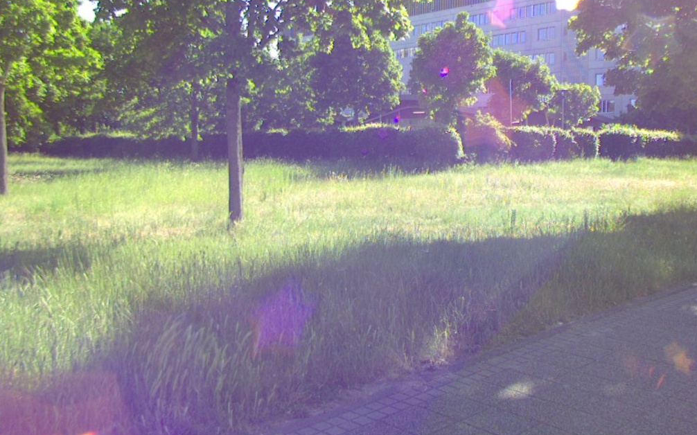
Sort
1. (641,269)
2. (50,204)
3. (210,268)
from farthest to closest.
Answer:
1. (50,204)
2. (641,269)
3. (210,268)

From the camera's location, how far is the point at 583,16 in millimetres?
13944

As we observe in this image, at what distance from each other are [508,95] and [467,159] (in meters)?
9.64

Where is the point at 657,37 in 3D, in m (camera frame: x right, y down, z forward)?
(5.49, -3.09, 12.08)

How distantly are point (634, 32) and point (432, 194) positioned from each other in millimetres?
6517

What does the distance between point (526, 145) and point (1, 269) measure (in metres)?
31.9

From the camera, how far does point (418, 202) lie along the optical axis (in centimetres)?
1679

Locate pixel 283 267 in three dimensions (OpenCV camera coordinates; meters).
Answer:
(-0.60, 0.43, 6.30)

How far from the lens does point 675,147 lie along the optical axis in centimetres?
4883

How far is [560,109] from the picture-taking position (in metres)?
46.4

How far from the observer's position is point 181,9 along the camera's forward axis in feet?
33.2

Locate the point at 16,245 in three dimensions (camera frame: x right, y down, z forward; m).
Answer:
(-4.20, 0.34, 8.72)

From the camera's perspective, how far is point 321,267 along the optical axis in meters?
6.43

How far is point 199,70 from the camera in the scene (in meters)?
10.7

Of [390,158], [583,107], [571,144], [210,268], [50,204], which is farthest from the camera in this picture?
[583,107]

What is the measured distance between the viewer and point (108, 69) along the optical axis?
29454 millimetres

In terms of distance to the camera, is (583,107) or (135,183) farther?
(583,107)

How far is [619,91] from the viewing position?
44.5 ft

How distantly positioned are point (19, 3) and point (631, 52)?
13852 mm

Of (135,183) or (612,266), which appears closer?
(612,266)

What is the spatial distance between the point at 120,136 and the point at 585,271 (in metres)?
54.1

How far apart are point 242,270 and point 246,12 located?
4030 millimetres
